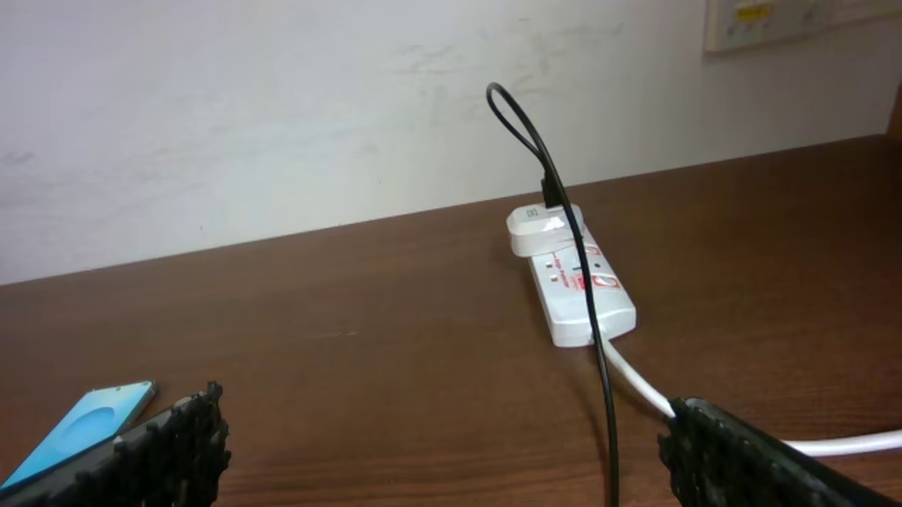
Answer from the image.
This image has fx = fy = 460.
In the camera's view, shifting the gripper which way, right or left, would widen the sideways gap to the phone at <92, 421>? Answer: Right.
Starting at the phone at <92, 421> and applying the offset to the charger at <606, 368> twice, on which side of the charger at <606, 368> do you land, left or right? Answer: Right.
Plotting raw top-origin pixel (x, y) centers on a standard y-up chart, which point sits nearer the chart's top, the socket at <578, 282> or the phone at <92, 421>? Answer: The phone.
